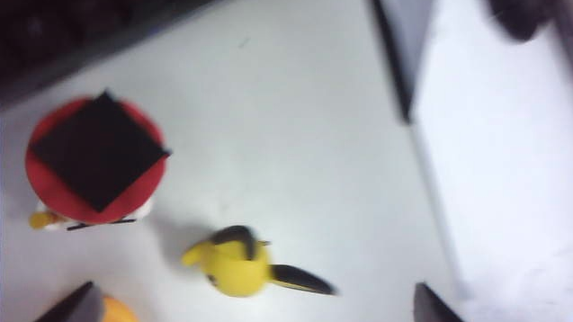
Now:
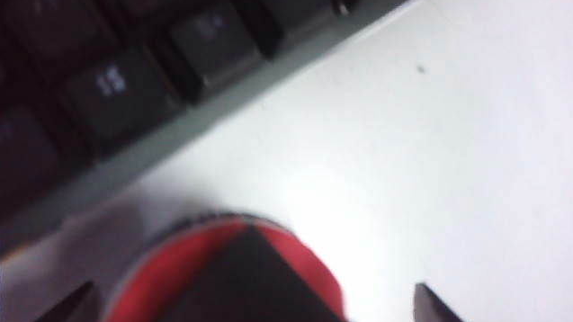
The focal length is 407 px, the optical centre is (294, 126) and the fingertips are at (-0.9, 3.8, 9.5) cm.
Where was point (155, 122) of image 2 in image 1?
[60, 50]
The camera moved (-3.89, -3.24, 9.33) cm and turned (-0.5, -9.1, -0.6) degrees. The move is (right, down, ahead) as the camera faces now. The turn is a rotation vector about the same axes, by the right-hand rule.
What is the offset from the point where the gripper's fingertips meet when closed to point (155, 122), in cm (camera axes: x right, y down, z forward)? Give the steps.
Same point in image 1: (60, 50)
Lens distortion: small
Without the rotation = (60, 50) rotated by (0.5, 9.1, 0.6) degrees = (140, 50)
Parallax in y = 50 − 122 = -72 px
Pixels from centre = 50 − 126 = -76 px
Depth = (focal length × move down − pixels from centre × move ahead) ÷ parallax = (407 × (-3.24) − (-76) × 9.33) ÷ (-72) = (-1318.68 − (-709.08)) ÷ (-72) = -609.6 ÷ (-72) = 8.5 cm
Right of the camera = (x − centre x) × depth ÷ focal length = (155 − 294) × 8.5 ÷ 407 = -2.9 cm
Down from the camera = (y − centre y) × depth ÷ focal length = (122 − 126) × 8.5 ÷ 407 = -0.1 cm
Offset = (right, down, depth) − fingertips = (-2.9, -0.1, 8.5) − (-0.9, 3.8, 9.5) = (-2.0, -3.9, -1.0) cm
Between the fingers? no
